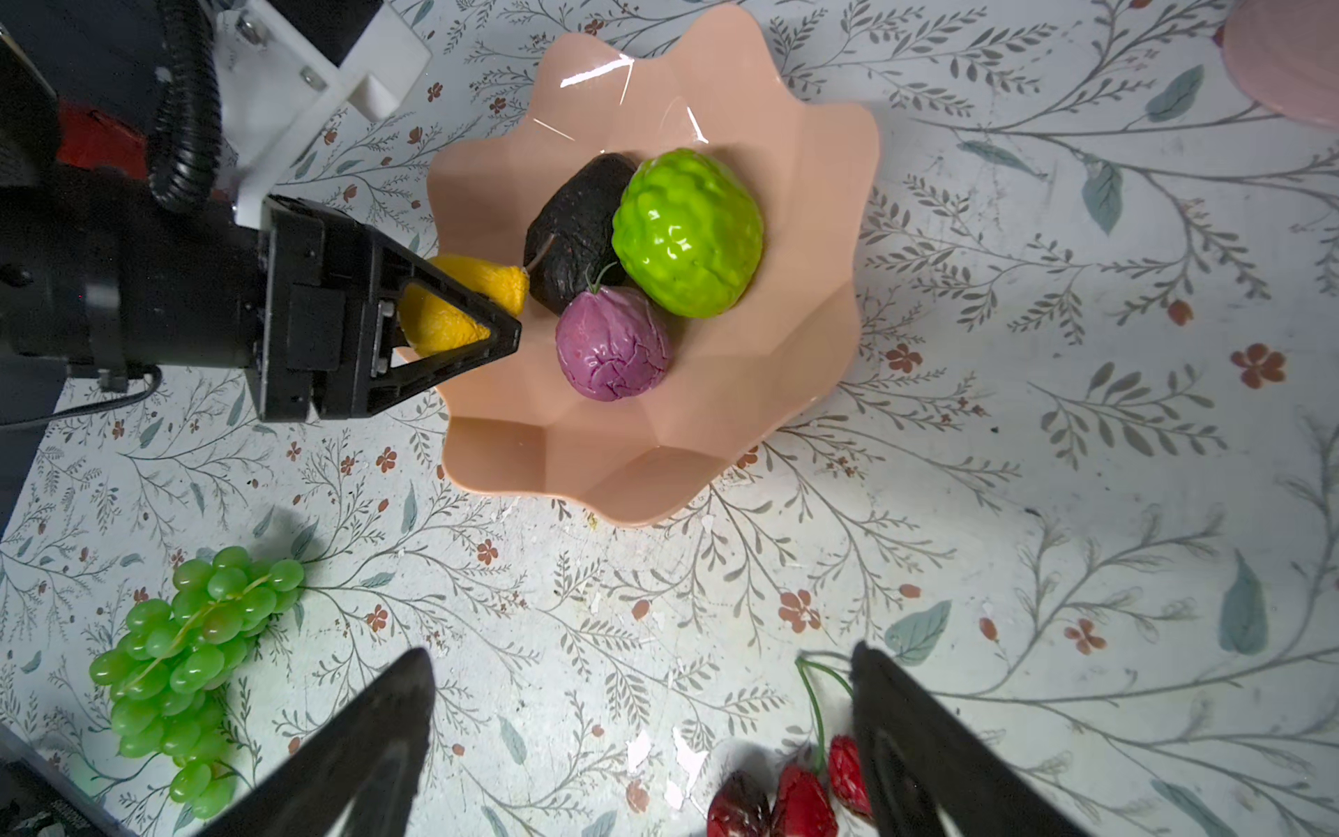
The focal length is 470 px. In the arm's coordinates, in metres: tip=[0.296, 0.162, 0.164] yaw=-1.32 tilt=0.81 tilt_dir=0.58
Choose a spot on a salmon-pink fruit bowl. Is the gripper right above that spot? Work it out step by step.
Salmon-pink fruit bowl: pixel (797, 217)
Going straight down, the gripper lands at: (738, 605)
Gap right in the picture ≈ 0.044 m
Gap up in the picture ≈ 0.172 m
Picture right, in the arm's axes = (cos(yaw), sin(yaw)) = (cos(-1.32), sin(-1.32)) = (0.248, -0.969)
Picture up, in the arm's axes = (-sin(yaw), cos(yaw)) = (0.969, 0.248)
Move = gap right * picture right + gap up * picture up = 0.044 * (0.248, -0.969) + 0.172 * (0.969, 0.248) = (0.178, 0.000) m
New position = tip + move = (0.296, 0.162) + (0.178, 0.000) = (0.474, 0.162) m
Length of the move = sqrt(0.178^2 + 0.000^2) = 0.178 m
Lined up (within 0.02 m)? 0.178 >= 0.02, so no
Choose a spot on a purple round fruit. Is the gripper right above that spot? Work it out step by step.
Purple round fruit: pixel (612, 344)
Going straight down, the gripper lands at: (738, 605)
Gap right in the picture ≈ -0.045 m
Gap up in the picture ≈ 0.114 m
Picture right, in the arm's axes = (cos(yaw), sin(yaw)) = (cos(-1.32), sin(-1.32)) = (0.248, -0.969)
Picture up, in the arm's axes = (-sin(yaw), cos(yaw)) = (0.969, 0.248)
Move = gap right * picture right + gap up * picture up = -0.045 * (0.248, -0.969) + 0.114 * (0.969, 0.248) = (0.099, 0.072) m
New position = tip + move = (0.296, 0.162) + (0.099, 0.072) = (0.395, 0.234) m
Length of the move = sqrt(0.099^2 + 0.072^2) = 0.122 m
Lined up (within 0.02 m)? 0.122 >= 0.02, so no
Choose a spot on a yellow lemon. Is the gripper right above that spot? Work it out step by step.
Yellow lemon: pixel (441, 319)
Going straight down, the gripper lands at: (738, 605)
Gap right in the picture ≈ -0.111 m
Gap up in the picture ≈ 0.117 m
Picture right, in the arm's axes = (cos(yaw), sin(yaw)) = (cos(-1.32), sin(-1.32)) = (0.248, -0.969)
Picture up, in the arm's axes = (-sin(yaw), cos(yaw)) = (0.969, 0.248)
Move = gap right * picture right + gap up * picture up = -0.111 * (0.248, -0.969) + 0.117 * (0.969, 0.248) = (0.086, 0.137) m
New position = tip + move = (0.296, 0.162) + (0.086, 0.137) = (0.382, 0.299) m
Length of the move = sqrt(0.086^2 + 0.137^2) = 0.162 m
Lined up (within 0.02 m)? 0.162 >= 0.02, so no
